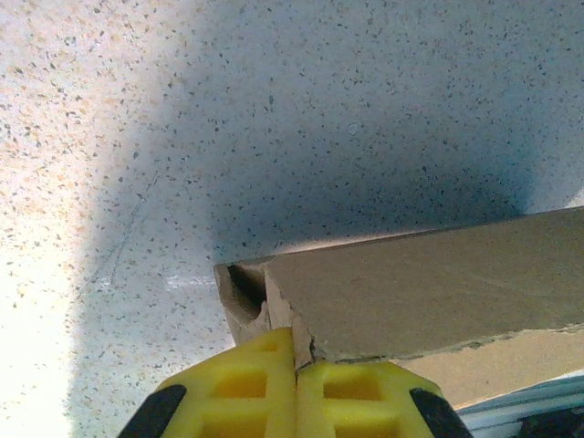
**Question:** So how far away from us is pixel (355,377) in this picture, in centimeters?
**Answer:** approx. 7.0 centimeters

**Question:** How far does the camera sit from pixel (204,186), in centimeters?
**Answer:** approx. 24.5 centimeters

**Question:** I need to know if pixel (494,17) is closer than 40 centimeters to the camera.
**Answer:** yes

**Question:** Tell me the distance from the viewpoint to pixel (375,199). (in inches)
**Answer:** approx. 11.2 inches

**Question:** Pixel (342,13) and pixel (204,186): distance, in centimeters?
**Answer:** approx. 14.7 centimeters

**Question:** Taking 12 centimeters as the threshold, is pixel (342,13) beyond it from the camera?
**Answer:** yes

